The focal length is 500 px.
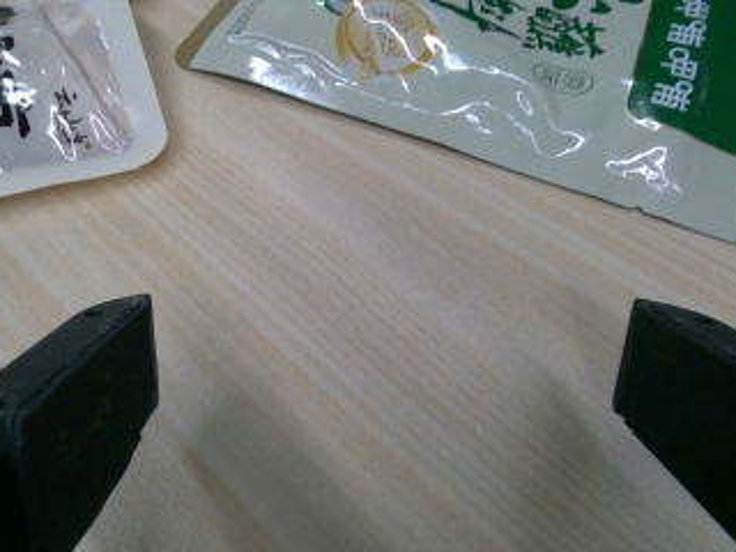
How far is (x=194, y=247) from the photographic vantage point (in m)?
0.124

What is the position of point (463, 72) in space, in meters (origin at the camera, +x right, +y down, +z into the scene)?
(0.027, -0.059, 0.147)

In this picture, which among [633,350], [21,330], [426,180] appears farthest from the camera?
[426,180]

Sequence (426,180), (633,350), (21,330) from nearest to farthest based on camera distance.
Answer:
(633,350) → (21,330) → (426,180)

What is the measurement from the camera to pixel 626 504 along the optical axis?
0.102m

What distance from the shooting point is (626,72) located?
0.151 m

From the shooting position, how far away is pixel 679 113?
14.5 cm

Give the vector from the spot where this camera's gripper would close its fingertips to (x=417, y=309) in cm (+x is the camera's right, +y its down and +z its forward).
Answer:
(1.0, 0.1, 0.6)

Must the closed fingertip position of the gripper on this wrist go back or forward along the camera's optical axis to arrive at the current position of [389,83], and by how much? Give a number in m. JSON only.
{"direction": "forward", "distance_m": 0.033}

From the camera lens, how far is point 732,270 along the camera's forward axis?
0.128 meters

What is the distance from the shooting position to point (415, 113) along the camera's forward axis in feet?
0.471

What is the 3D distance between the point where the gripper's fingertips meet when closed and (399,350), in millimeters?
12

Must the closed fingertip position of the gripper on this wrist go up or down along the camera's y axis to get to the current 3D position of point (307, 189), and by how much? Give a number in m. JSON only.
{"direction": "up", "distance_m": 0.030}

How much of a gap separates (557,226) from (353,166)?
0.056 metres

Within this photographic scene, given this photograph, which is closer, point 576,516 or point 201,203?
point 576,516

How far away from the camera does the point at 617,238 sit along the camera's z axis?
0.130 m

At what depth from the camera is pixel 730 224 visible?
0.438 ft

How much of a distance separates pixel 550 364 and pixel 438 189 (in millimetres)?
52

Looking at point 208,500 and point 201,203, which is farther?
point 201,203

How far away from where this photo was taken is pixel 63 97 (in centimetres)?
13.1

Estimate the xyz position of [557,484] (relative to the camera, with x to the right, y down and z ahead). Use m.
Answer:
(0.038, 0.042, 0.103)

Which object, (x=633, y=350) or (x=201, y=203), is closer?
(x=633, y=350)

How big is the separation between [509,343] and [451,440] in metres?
0.026

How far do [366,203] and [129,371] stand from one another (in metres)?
0.076

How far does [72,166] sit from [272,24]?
0.073 m

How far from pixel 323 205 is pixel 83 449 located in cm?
8.4

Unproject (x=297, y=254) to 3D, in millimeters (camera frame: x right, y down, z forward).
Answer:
(-18, -5, 124)
